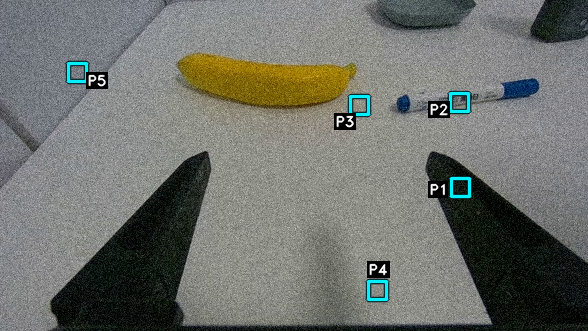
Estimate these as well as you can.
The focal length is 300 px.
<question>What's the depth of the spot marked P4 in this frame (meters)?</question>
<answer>The camera is 0.168 meters from the spot marked P4.</answer>
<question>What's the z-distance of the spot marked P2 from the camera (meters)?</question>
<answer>Somewhere near 0.285 meters.</answer>
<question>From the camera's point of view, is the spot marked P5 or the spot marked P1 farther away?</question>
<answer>The spot marked P5, by depth.</answer>
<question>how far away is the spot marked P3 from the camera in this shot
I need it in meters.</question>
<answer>Maybe 0.297 meters.</answer>
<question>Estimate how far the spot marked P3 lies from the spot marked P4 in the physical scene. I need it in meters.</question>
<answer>Close to 0.186 meters.</answer>
